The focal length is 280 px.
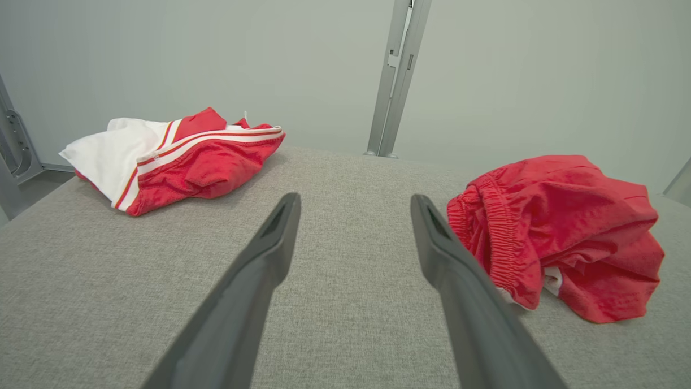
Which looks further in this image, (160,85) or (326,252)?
(160,85)

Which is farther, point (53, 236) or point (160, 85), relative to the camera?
point (160, 85)

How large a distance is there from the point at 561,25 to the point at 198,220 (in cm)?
83.8

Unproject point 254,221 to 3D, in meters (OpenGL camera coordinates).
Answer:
(-0.091, -0.027, -0.276)

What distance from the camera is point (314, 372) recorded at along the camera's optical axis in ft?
0.575

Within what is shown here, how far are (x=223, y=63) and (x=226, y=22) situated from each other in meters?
0.090

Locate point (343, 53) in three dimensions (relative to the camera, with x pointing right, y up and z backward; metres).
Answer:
(-0.005, 0.334, -0.642)

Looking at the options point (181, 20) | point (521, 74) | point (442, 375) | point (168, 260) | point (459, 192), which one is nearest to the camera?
point (442, 375)

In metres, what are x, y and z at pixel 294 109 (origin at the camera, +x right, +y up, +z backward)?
(-0.133, 0.223, -0.714)

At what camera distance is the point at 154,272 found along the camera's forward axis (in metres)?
0.216

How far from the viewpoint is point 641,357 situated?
0.209 m

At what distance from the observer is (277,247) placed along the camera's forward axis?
0.265ft

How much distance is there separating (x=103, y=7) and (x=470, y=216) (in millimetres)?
858

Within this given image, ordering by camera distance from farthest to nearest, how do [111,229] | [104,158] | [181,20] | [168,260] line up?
[181,20] > [104,158] > [111,229] > [168,260]

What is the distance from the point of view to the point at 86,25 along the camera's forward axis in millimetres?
597

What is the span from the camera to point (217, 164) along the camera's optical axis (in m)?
0.272

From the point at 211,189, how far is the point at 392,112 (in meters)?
0.554

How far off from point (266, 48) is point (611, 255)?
27.61 inches

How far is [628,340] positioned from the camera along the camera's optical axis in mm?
219

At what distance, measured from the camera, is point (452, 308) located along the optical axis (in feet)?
0.230

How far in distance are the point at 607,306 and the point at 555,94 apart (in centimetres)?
65.9

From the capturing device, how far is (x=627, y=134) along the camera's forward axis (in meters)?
0.749

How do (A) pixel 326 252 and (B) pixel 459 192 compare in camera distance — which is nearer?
(A) pixel 326 252
